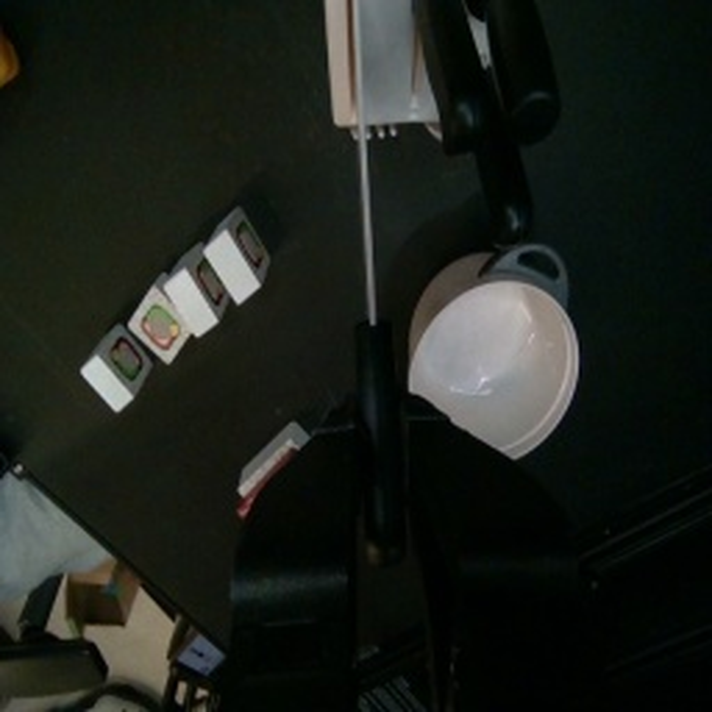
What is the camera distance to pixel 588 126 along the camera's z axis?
284 millimetres

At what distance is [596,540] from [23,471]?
0.564m

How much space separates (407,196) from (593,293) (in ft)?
0.509

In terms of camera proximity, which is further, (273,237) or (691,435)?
(691,435)

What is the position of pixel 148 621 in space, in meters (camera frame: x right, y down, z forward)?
(-0.685, 0.656, 1.415)

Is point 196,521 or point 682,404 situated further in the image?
point 196,521

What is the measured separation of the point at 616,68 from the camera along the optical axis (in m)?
0.270

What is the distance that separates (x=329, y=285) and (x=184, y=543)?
27.2 centimetres

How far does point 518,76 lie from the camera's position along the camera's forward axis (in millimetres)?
122

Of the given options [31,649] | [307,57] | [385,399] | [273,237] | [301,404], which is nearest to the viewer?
[385,399]

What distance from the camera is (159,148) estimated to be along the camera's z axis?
292 millimetres

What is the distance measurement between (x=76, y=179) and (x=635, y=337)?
427 mm

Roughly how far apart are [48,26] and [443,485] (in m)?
0.322

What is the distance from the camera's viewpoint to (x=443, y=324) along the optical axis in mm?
339

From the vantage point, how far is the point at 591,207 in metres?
0.305

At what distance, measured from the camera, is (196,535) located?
0.445m

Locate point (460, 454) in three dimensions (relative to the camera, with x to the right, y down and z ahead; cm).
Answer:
(2.2, 1.6, 9.4)

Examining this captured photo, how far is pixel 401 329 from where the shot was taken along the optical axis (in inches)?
13.61

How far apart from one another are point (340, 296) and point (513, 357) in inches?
5.55

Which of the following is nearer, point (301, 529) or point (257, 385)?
point (301, 529)

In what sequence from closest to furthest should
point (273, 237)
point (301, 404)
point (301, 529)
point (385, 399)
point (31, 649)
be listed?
point (301, 529) → point (385, 399) → point (273, 237) → point (301, 404) → point (31, 649)

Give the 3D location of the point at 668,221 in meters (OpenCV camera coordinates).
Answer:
(0.221, -0.071, 0.307)

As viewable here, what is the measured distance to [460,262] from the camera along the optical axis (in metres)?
0.306
